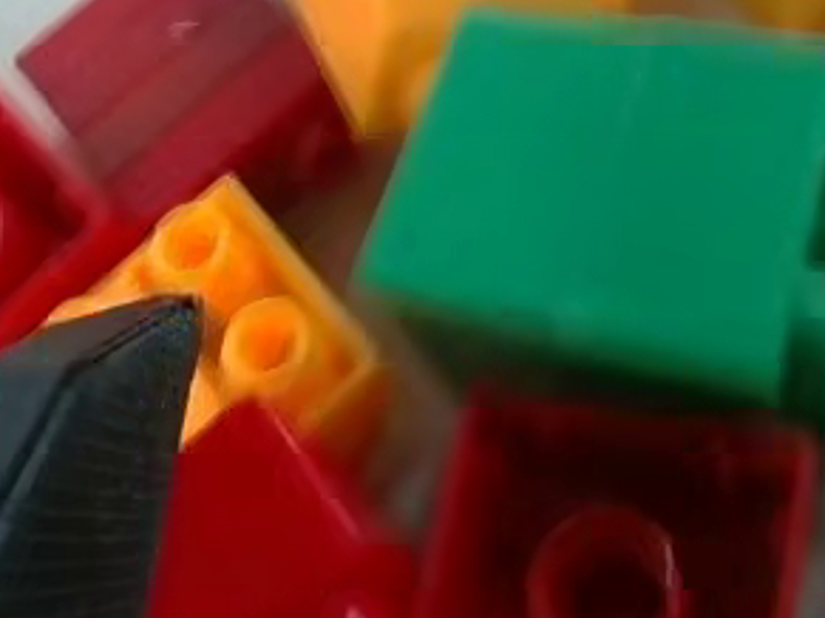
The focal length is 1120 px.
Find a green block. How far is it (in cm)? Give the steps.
Location: (630, 208)
Opposite edges: (600, 391), (646, 20)
Apparent size = √((646 - 600)² + (391 - 20)²) = 374 px
Physical size ≈ 3.3 cm
Distance from the camera = focal length × physical size / apparent size = 1120 × 3.3 / 374 = 9.9 cm
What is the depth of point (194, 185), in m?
0.126
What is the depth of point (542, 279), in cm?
9.0
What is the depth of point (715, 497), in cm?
9.4
